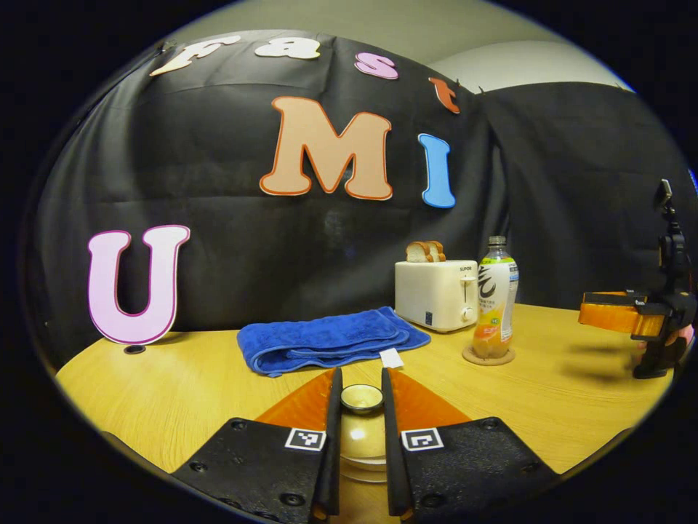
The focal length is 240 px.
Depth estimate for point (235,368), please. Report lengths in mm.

305 mm or so.

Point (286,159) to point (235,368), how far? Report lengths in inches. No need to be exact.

My estimate is 20 in.

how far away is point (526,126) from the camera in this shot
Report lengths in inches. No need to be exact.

28 in.

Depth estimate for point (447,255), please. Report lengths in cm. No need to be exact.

Close to 74 cm.

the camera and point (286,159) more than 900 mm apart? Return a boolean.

false

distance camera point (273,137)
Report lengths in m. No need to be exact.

Close to 0.48 m.

